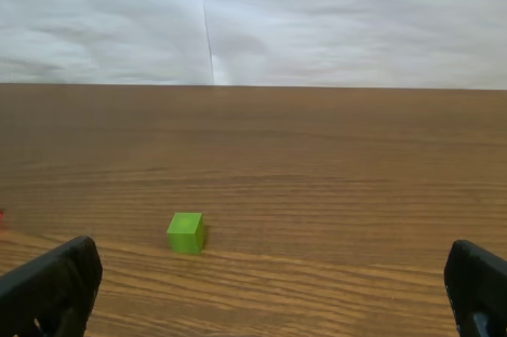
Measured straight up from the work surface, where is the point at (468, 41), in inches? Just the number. 3
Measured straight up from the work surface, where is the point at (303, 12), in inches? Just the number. 5
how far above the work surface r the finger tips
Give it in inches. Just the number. 7
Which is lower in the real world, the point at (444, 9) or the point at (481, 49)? point at (481, 49)
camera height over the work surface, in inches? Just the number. 10
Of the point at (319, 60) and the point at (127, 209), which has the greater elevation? point at (319, 60)
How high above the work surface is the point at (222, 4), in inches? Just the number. 6
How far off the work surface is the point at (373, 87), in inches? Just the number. 0
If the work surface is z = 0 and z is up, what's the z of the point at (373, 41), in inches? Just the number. 3
